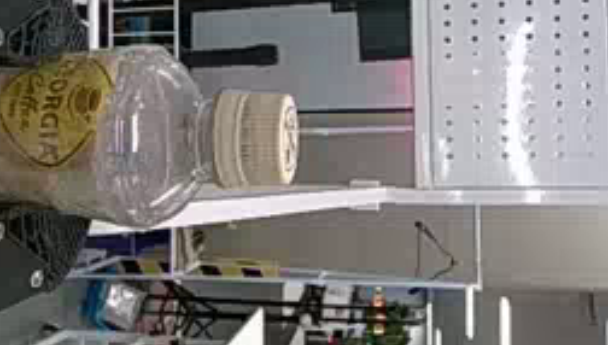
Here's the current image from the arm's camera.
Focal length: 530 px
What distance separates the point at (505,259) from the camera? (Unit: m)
~2.139 m

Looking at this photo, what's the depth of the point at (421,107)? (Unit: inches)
~20.1 in

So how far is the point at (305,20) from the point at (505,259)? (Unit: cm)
~124.0 cm

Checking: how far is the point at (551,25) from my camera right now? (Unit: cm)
~49.5 cm

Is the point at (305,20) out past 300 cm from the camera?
no

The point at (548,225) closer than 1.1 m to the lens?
no

